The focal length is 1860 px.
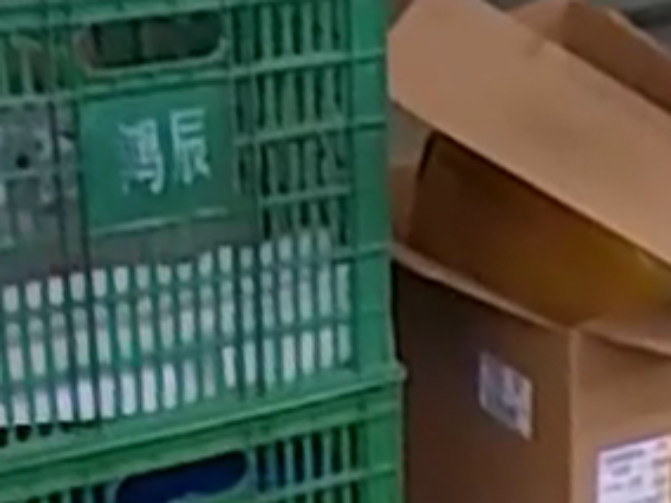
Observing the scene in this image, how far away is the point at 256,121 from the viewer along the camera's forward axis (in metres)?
1.599

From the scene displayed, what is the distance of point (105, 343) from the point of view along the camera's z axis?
1.622 metres

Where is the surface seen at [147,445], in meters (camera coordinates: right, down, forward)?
(-0.165, 0.171, 1.644)

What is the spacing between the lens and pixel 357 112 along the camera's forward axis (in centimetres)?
165.8

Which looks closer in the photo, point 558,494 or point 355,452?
point 355,452

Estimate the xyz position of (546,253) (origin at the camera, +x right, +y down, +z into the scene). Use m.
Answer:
(0.207, 0.002, 1.810)

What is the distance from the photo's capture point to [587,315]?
5.965 ft

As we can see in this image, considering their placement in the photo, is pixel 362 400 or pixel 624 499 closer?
pixel 362 400

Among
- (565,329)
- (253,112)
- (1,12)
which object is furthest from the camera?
(565,329)

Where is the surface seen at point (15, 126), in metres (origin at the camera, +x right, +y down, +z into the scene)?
(-0.267, -0.105, 1.564)

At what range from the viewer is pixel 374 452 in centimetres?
173.1

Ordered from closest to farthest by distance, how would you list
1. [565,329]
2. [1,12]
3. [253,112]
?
[1,12] → [253,112] → [565,329]

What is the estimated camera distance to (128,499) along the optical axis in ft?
5.382

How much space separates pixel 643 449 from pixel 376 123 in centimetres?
51.0

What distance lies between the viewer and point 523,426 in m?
1.945

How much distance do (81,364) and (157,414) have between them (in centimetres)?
8.8

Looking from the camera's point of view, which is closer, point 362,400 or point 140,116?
point 140,116

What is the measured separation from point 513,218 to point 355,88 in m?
0.254

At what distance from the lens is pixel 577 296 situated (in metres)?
1.813

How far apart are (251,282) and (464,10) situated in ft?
1.619

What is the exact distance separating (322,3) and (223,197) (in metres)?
0.189

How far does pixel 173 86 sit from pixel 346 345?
0.306m

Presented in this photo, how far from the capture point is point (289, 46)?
65.28 inches
